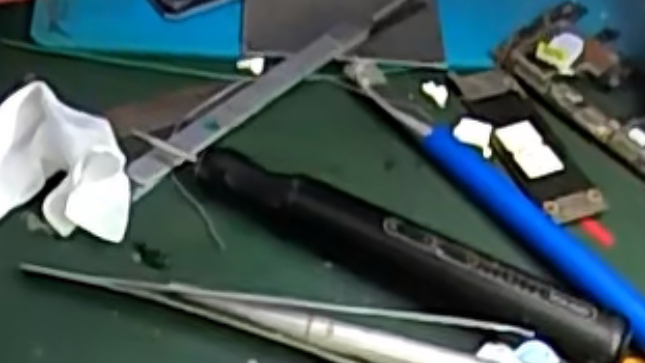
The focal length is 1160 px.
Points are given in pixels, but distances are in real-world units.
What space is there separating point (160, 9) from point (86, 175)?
0.297 feet

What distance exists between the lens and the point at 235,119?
350 millimetres

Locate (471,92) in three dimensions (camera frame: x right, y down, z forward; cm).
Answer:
(4.8, -2.9, 37.6)

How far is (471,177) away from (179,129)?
0.292 feet

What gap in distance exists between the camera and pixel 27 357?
29.0 centimetres

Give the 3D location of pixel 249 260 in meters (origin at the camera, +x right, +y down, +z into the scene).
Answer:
(-0.020, 0.022, 0.324)

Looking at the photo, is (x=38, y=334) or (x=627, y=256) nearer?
(x=38, y=334)

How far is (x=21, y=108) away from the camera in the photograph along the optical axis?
335 mm

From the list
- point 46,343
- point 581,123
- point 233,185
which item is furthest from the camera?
point 581,123

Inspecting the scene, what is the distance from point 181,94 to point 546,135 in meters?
0.114

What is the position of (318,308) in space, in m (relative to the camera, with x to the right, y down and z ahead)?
(-0.001, 0.032, 0.300)

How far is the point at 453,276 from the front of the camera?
1.000 ft

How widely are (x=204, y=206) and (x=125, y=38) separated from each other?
0.250ft

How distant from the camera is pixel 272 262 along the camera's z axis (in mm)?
322

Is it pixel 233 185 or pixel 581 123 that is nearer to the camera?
pixel 233 185

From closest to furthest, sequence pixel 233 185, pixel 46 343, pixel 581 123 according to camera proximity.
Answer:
1. pixel 46 343
2. pixel 233 185
3. pixel 581 123

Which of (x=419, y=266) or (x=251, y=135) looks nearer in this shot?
(x=419, y=266)

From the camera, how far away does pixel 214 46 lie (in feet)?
1.229

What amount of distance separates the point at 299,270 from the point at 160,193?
51 millimetres

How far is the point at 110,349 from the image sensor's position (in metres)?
0.297

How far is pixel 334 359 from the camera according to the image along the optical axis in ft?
0.975

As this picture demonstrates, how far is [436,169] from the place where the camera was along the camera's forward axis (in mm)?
352

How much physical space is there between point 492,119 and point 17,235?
0.149 metres
